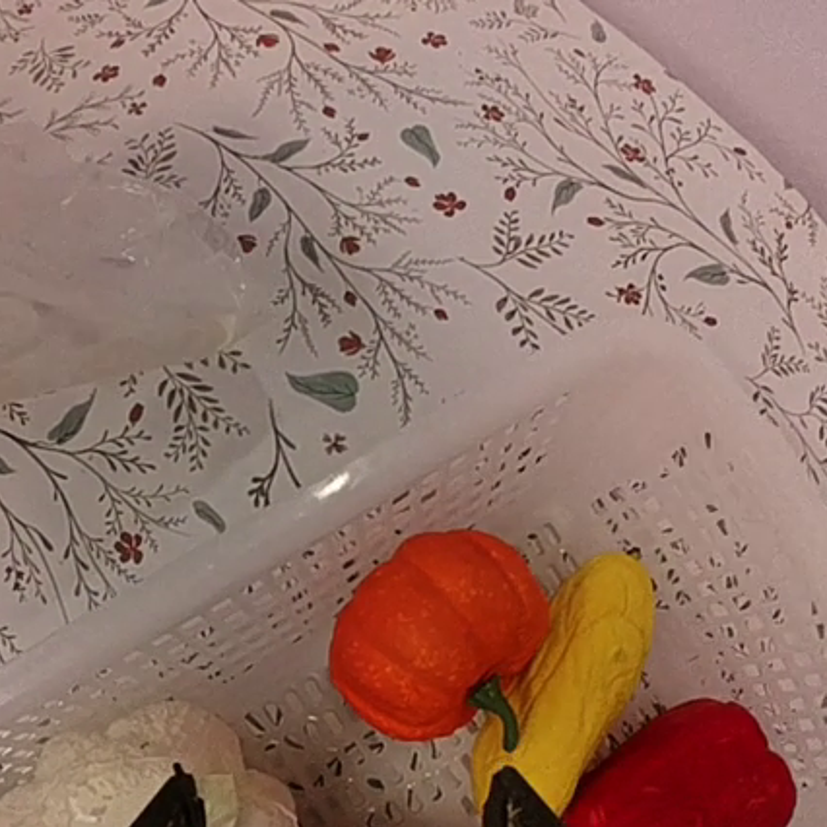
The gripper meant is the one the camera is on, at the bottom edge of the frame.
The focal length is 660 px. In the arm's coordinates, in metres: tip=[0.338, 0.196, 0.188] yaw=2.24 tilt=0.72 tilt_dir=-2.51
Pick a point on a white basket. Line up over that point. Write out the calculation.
White basket: at (622, 445)
Where the gripper would land: (328, 703)
Offset right in the image ~ 0.117 m
Offset up in the image ~ 0.093 m
Image right, in the arm's axes = (cos(yaw), sin(yaw)) = (cos(2.24), sin(2.24)) = (-0.620, 0.784)
Image up, in the arm's axes = (-sin(yaw), cos(yaw)) = (-0.784, -0.620)
Move = offset right * image right + offset up * image up = 0.117 * (-0.620, 0.784) + 0.093 * (-0.784, -0.620) = (-0.145, 0.034) m
New position = tip + move = (0.338, 0.196) + (-0.145, 0.034) = (0.193, 0.230) m
Distance to move = sqrt((-0.145)**2 + 0.034**2) = 0.149 m
Already lined up (within 0.02 m)? 0.149 >= 0.02, so no
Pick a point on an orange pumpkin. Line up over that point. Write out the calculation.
Orange pumpkin: at (449, 620)
Where the gripper would land: (328, 703)
Offset right in the image ~ 0.037 m
Offset up in the image ~ 0.031 m
Image right, in the arm's axes = (cos(yaw), sin(yaw)) = (cos(2.24), sin(2.24)) = (-0.620, 0.784)
Image up, in the arm's axes = (-sin(yaw), cos(yaw)) = (-0.784, -0.620)
Move = offset right * image right + offset up * image up = 0.037 * (-0.620, 0.784) + 0.031 * (-0.784, -0.620) = (-0.047, 0.010) m
New position = tip + move = (0.338, 0.196) + (-0.047, 0.010) = (0.291, 0.206) m
Distance to move = sqrt((-0.047)**2 + 0.010**2) = 0.048 m
Already lined up (within 0.02 m)? 0.048 >= 0.02, so no
